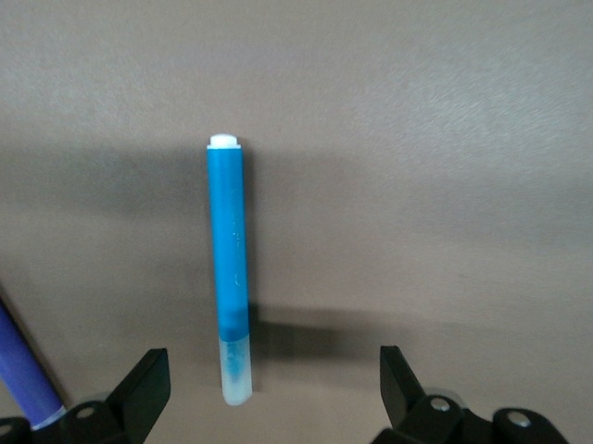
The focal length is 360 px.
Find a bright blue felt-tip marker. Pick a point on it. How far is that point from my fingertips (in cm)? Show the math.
Where the fingertips would meet: at (275, 353), depth: about 16.4 cm
Bright blue felt-tip marker: at (223, 153), depth: about 15.6 cm
Ahead = object depth - fingertip depth = 15.6 - 16.4 = -0.8 cm
Right of the fingertips: about -2.2 cm
Down from the fingertips: about -9.0 cm
Straight-line distance = sqrt(ahead^2 + right^2 + down^2) = sqrt((-0.8)^2 + (-2.2)^2 + (-9.0)^2) = 9.3 cm
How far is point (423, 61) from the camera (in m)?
0.154
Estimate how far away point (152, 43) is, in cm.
16.1
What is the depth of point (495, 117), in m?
0.156
